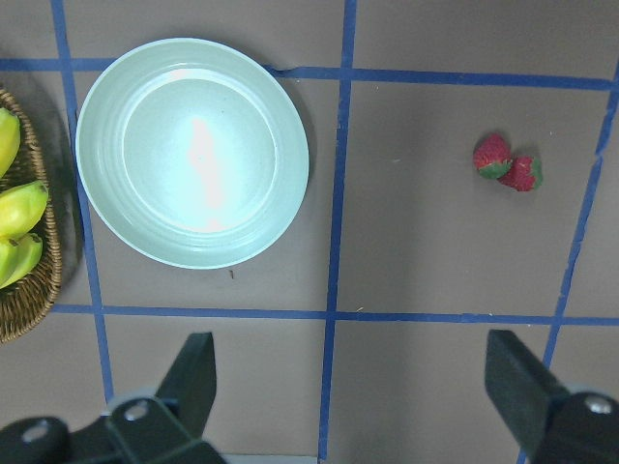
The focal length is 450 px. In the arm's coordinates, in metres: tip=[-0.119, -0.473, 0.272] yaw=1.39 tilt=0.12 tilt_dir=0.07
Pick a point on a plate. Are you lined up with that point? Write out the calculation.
Plate: at (191, 142)
Spot straight below the gripper: (326, 178)
Offset right in the picture ~ -0.118 m
Offset up in the picture ~ 0.036 m
Picture right, in the arm's axes = (cos(yaw), sin(yaw)) = (cos(1.39), sin(1.39)) = (0.180, 0.984)
Picture up, in the arm's axes = (-sin(yaw), cos(yaw)) = (-0.984, 0.180)
Move = offset right * picture right + offset up * picture up = -0.118 * (0.180, 0.984) + 0.036 * (-0.984, 0.180) = (-0.057, -0.110) m
New position = tip + move = (-0.119, -0.473) + (-0.057, -0.110) = (-0.176, -0.583) m
Length of the move = sqrt((-0.057)**2 + (-0.110)**2) = 0.124 m
Lined up (within 0.02 m)? 0.124 >= 0.02, so no
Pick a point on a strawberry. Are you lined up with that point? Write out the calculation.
Strawberry: at (490, 157)
Spot straight below the gripper: (326, 178)
Offset right in the picture ~ 0.141 m
Offset up in the picture ~ 0.021 m
Picture right, in the arm's axes = (cos(yaw), sin(yaw)) = (cos(1.39), sin(1.39)) = (0.180, 0.984)
Picture up, in the arm's axes = (-sin(yaw), cos(yaw)) = (-0.984, 0.180)
Move = offset right * picture right + offset up * picture up = 0.141 * (0.180, 0.984) + 0.021 * (-0.984, 0.180) = (0.005, 0.143) m
New position = tip + move = (-0.119, -0.473) + (0.005, 0.143) = (-0.114, -0.330) m
Length of the move = sqrt(0.005**2 + 0.143**2) = 0.143 m
Lined up (within 0.02 m)? 0.143 >= 0.02, so no
